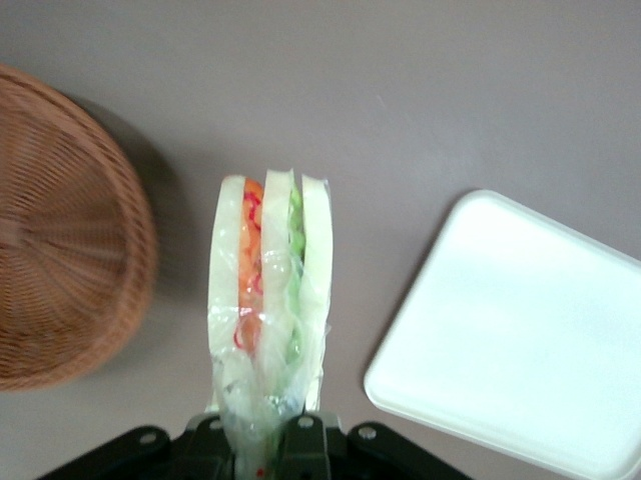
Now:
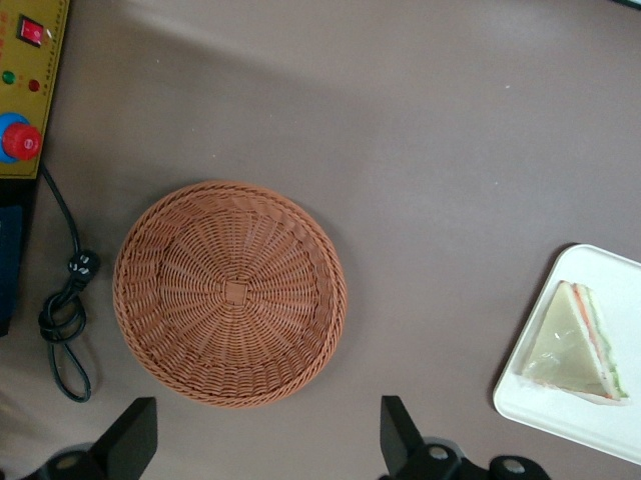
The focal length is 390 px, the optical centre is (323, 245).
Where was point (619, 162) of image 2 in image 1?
[541, 84]
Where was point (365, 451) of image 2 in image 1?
hidden
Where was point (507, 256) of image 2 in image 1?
[390, 202]
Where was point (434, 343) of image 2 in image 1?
hidden
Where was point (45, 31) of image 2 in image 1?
out of view
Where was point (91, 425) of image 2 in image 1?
out of view
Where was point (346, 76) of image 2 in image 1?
out of view
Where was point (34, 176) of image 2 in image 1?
out of view
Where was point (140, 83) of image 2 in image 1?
out of view
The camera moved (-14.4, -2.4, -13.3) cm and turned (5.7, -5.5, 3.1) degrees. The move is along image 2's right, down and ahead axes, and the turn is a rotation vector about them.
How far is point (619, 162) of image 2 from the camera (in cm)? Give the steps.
Same point in image 1: (541, 84)
Lens distortion: small
Corrected for the turn = (541, 84) rotated by (-5.7, 5.5, -3.1) degrees = (575, 107)
Parallax in y = 107 - 162 = -55 px
Pixels from centre = 107 - 245 = -138 px
Depth = (focal length * move down - pixels from centre * move ahead) / parallax = (390 * (-2.4) - (-138) * (-13.3)) / (-55) = (-936 - 1835.4) / (-55) = -2771.4 / (-55) = 50.4 cm
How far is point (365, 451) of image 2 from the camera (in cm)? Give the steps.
Same point in image 1: hidden, so can't triangulate
Estimated depth ≈ 56.8 cm
